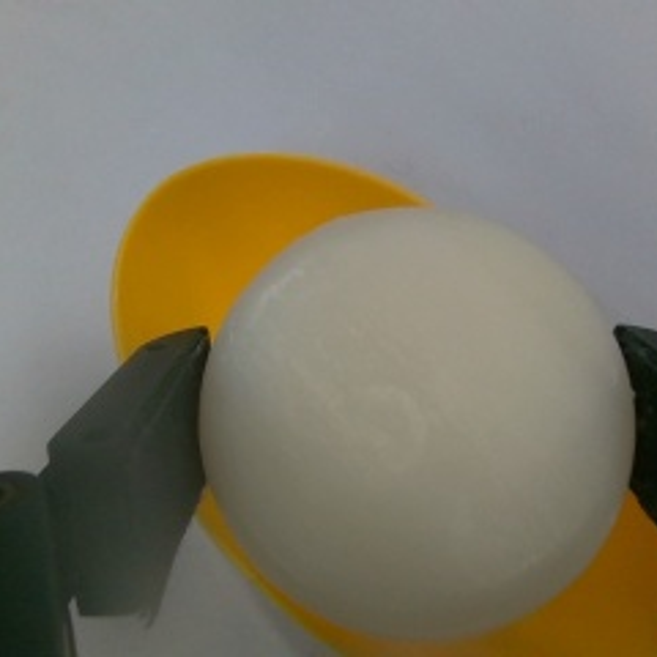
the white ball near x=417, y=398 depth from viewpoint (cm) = 7.6
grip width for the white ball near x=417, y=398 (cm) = 5.9
